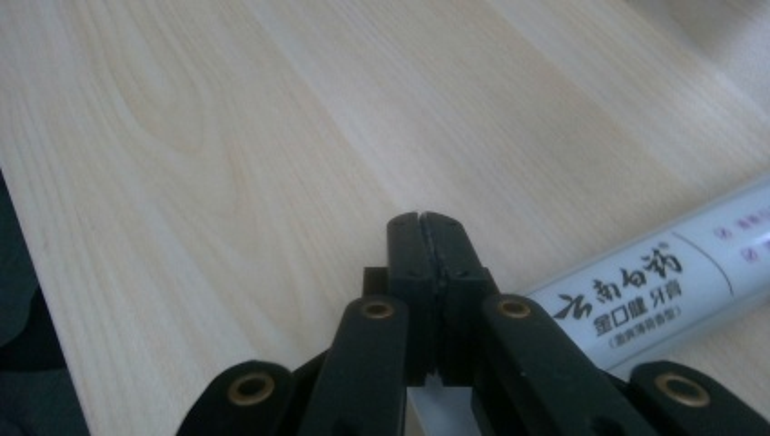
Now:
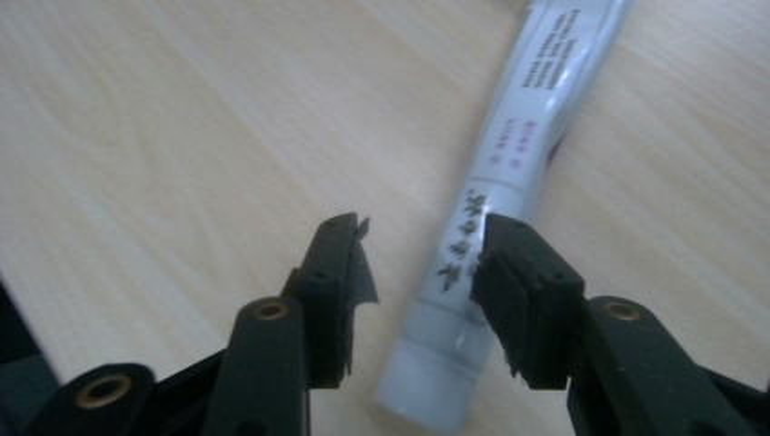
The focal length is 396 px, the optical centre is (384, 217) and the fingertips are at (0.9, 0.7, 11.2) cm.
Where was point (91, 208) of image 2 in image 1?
[160, 227]
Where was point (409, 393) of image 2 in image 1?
out of view
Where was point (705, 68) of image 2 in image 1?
out of view
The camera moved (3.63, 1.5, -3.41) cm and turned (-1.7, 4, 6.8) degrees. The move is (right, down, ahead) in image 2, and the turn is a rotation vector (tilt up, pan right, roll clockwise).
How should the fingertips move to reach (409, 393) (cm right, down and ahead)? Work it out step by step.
Same point in image 1: out of view, so can't triangulate
Depth ≈ 12.7 cm
Right of the camera = (x - centre x) · depth / focal length = (409 - 384) · 12.7 / 396 = 0.8 cm
Down from the camera = (y - centre y) · depth / focal length = (393 - 217) · 12.7 / 396 = 5.6 cm
Offset = (right, down, depth) - fingertips = (0.8, 5.6, 12.7) - (0.9, 0.7, 11.2) = (-0.1, 4.9, 1.5) cm
Between the fingers? no
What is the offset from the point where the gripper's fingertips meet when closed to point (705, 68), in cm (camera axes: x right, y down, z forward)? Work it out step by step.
Same point in image 1: out of view, so can't triangulate
Depth ≈ 17.8 cm
Right of the camera ≈ 14.6 cm
Down from the camera ≈ -6.8 cm
Offset = (right, down, depth) - fingertips = (14.6, -6.8, 17.8) - (0.9, 0.7, 11.2) = (13.7, -7.5, 6.6) cm
Between the fingers? no
